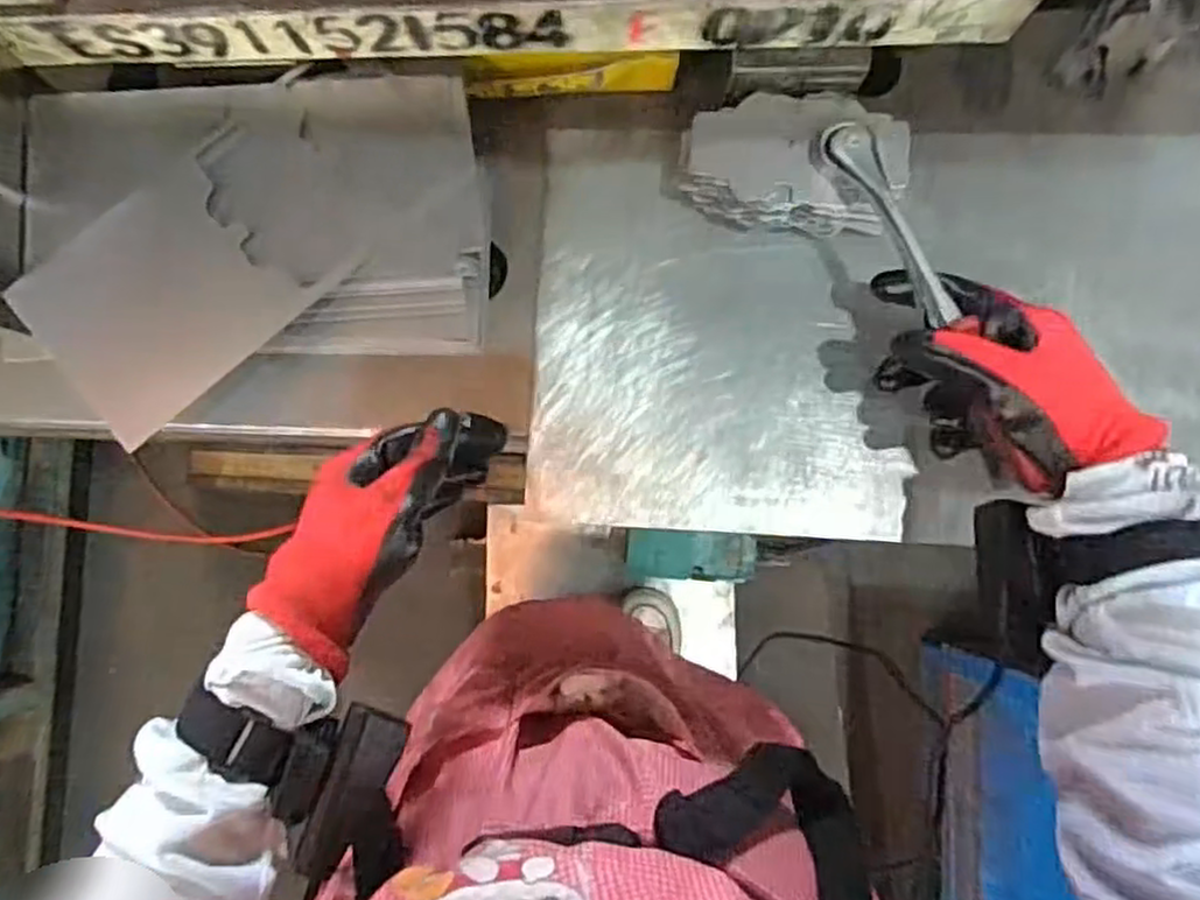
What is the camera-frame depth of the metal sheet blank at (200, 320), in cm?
46.9
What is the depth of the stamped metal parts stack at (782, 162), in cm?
49.1
